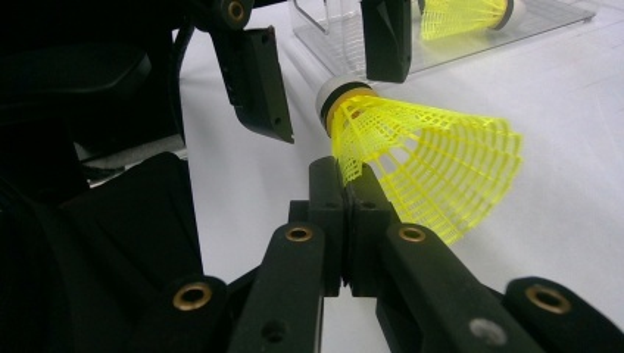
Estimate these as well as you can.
### am i right that the yellow shuttlecock located at (x=427, y=166) is further from camera than the spot at (x=189, y=283)
yes

### depth of the spot at (x=501, y=109)
21.8 centimetres

### What's the length of the vector from the spot at (x=430, y=78) to the yellow shuttlecock located at (x=427, y=166)?
15.5 centimetres

### The spot at (x=299, y=239): less than 10 centimetres from camera?
yes

### Compare the depth of the spot at (x=265, y=24) and the spot at (x=604, y=171); which is closer to the camera?
the spot at (x=604, y=171)

### Depth reading at the spot at (x=430, y=78)?
25.6 centimetres

### Please report the distance between the lens and the spot at (x=507, y=74).
24.7 centimetres

